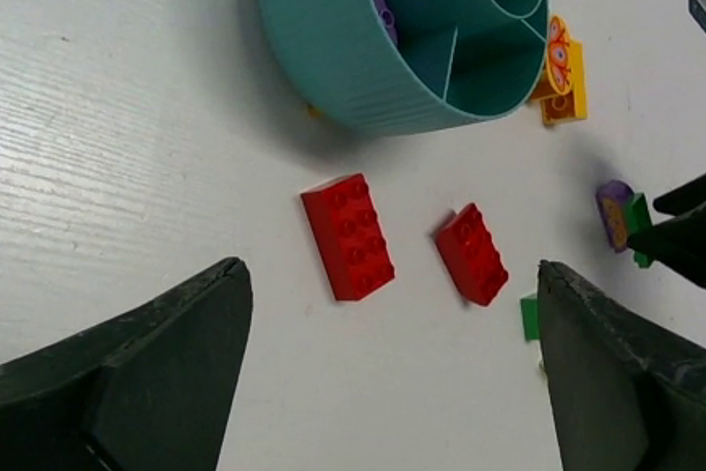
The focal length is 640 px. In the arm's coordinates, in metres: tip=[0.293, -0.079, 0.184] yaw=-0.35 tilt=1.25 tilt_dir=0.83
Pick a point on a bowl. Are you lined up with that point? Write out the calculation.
Bowl: pixel (322, 20)
Going straight down, the gripper lands at: (91, 294)
Offset right in the image: about 0.060 m
Offset up in the image: about 0.121 m
Image right, in the arm's axes = (cos(yaw), sin(yaw)) = (cos(-0.35), sin(-0.35)) = (0.939, -0.343)
Image up, in the arm's axes = (-sin(yaw), cos(yaw)) = (0.343, 0.939)
Move = offset right * image right + offset up * image up = 0.060 * (0.939, -0.343) + 0.121 * (0.343, 0.939) = (0.098, 0.093) m
Target = tip + move = (0.293, -0.079) + (0.098, 0.093) = (0.391, 0.014) m
Distance to move = sqrt(0.098^2 + 0.093^2) = 0.135 m
Lined up (within 0.02 m)? 0.135 >= 0.02, so no
